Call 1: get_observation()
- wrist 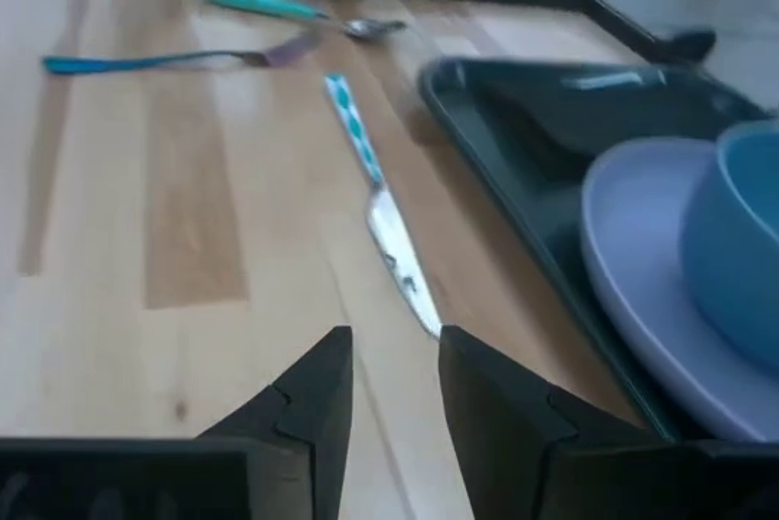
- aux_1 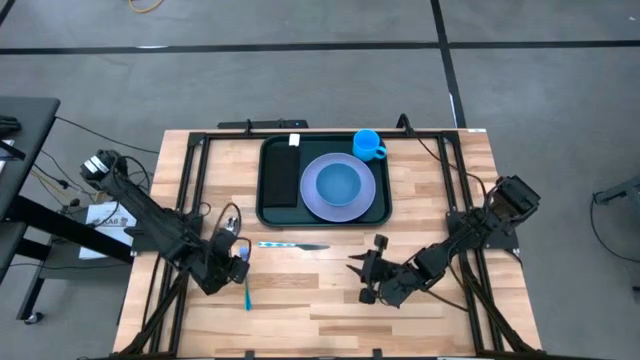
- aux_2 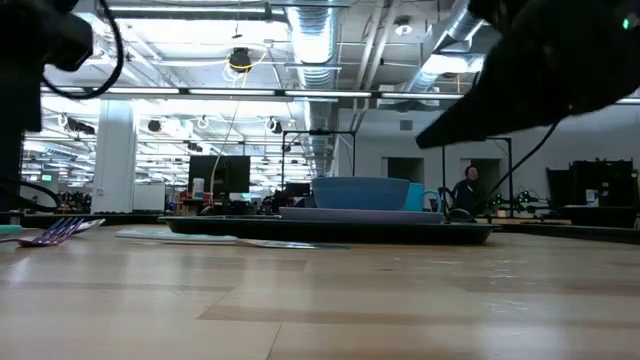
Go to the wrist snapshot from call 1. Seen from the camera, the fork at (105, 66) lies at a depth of 32.1 cm.
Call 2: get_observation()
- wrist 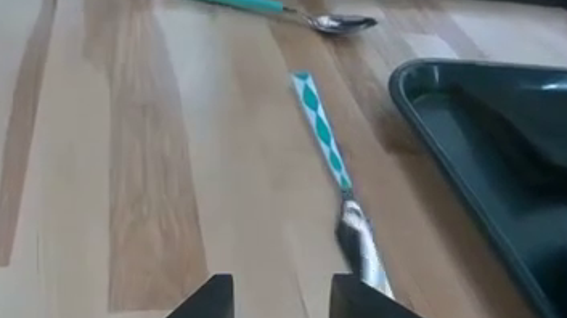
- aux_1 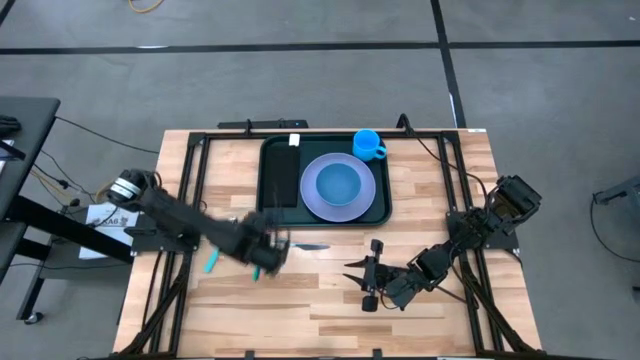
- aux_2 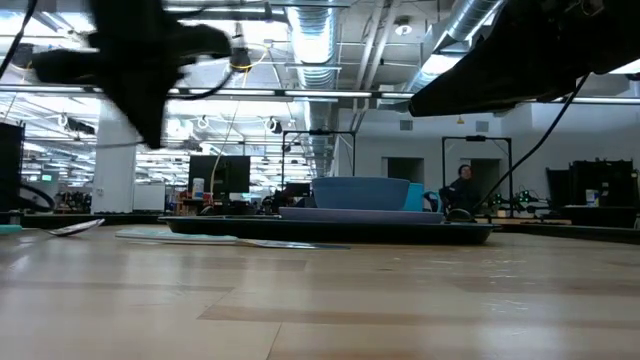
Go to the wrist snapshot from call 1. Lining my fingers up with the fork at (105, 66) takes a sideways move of 18.2 cm to the left.
